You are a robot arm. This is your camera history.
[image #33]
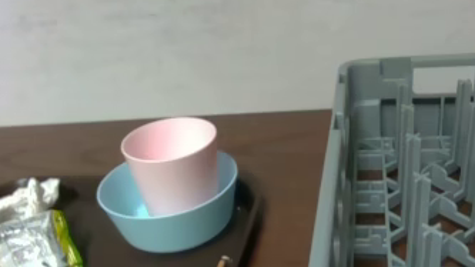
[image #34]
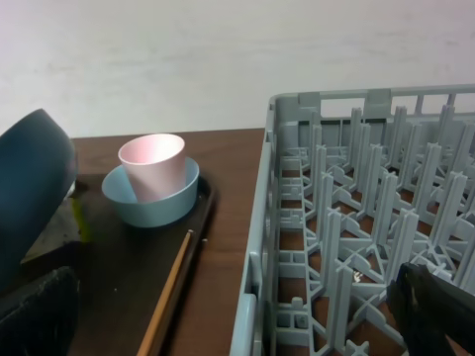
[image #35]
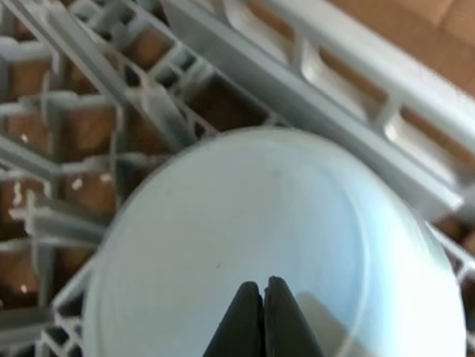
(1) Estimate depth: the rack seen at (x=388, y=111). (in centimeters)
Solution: 14.4
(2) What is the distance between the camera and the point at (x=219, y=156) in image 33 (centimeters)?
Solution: 41.0
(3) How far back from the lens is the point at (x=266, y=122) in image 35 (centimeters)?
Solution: 22.2
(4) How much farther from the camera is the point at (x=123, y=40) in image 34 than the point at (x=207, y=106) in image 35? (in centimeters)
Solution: 31.9
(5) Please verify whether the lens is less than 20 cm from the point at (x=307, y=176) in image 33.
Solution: No
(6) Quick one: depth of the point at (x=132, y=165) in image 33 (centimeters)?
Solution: 36.3
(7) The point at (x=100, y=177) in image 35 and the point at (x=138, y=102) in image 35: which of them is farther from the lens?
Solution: point at (x=100, y=177) in image 35
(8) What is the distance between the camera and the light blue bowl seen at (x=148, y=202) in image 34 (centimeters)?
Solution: 34.8
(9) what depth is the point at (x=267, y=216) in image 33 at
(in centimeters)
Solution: 40.9
